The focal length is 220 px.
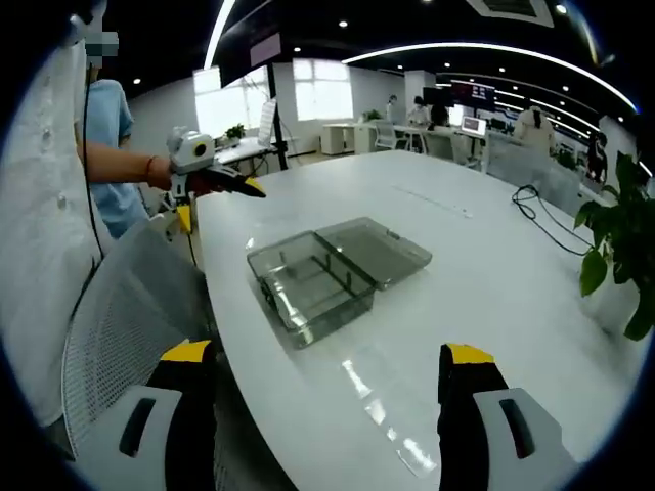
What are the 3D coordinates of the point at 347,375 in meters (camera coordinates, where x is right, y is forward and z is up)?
(0.020, 0.199, -0.132)

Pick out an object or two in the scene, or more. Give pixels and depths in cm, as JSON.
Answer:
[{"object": "dividers", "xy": [384, 412], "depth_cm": 15.9}]

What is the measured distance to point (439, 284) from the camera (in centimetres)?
29.2

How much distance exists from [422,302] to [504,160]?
5.718 feet

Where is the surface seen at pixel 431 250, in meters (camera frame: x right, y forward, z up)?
(0.187, 0.363, 0.000)

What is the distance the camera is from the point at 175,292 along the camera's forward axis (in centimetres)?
27.3

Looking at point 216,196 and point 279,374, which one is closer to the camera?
point 279,374

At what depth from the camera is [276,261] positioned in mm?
340

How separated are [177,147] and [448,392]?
0.424 m

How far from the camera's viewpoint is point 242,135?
2.983 meters

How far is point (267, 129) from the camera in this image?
2.938 feet

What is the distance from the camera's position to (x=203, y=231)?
0.492 metres

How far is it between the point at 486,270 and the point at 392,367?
248 mm

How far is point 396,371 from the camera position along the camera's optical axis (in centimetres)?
19.5

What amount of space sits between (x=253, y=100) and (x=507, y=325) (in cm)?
530.4

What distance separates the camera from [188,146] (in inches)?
10.54

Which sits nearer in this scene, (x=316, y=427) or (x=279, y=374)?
(x=316, y=427)
